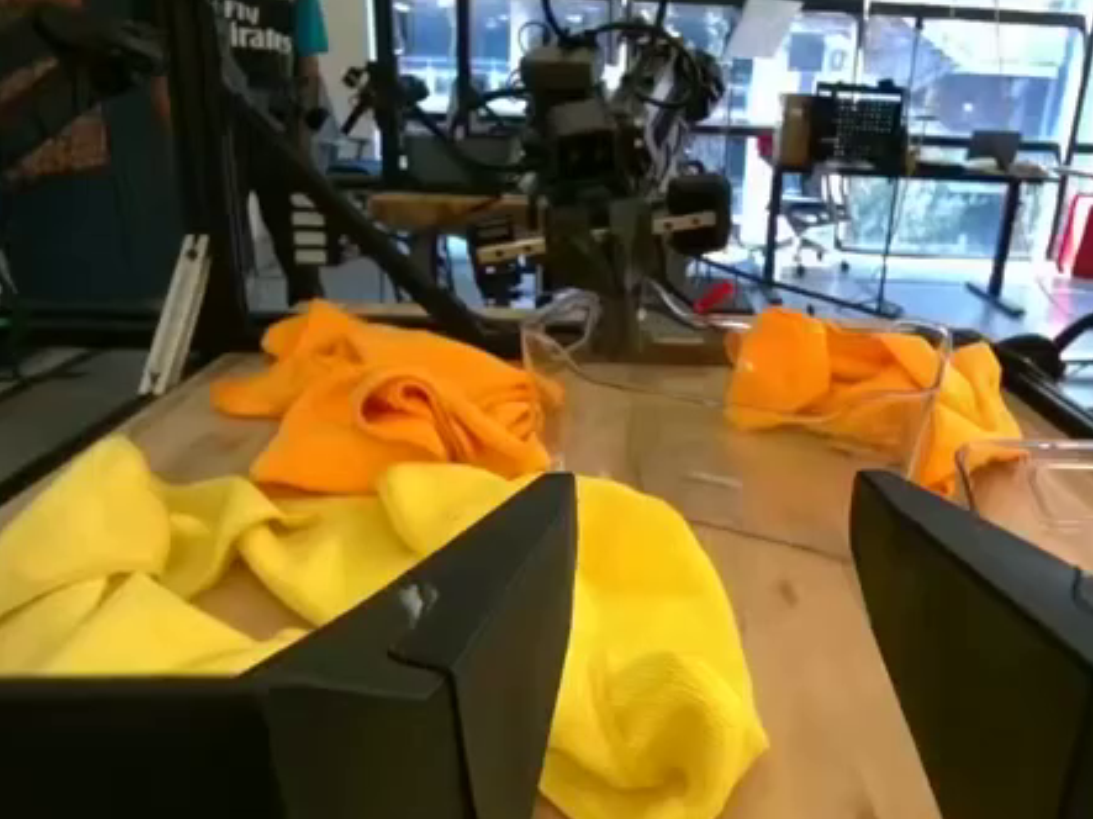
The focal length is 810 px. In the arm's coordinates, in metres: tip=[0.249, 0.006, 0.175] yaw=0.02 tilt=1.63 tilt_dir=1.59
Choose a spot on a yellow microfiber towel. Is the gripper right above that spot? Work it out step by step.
Yellow microfiber towel: pixel (67, 605)
Going straight down, the gripper lands: below the image
Error right in the image ≈ -0.274 m
Error up in the image ≈ 0.217 m
Image right, in the arm's axes = (cos(yaw), sin(yaw)) = (cos(0.02), sin(0.02)) = (1.000, 0.020)
Image up, in the arm's axes = (-sin(yaw), cos(yaw)) = (-0.020, 1.000)
Move = error right · image right + error up · image up = -0.274 · (1.000, 0.020) + 0.217 · (-0.020, 1.000) = (-0.278, 0.212) m
Goal = tip + move = (0.249, 0.006) + (-0.278, 0.212) = (-0.029, 0.218) m
Distance to move = √((-0.278)² + 0.212²) = 0.350 m
Lined up (within 0.02 m)? 0.350 ≥ 0.02, so no
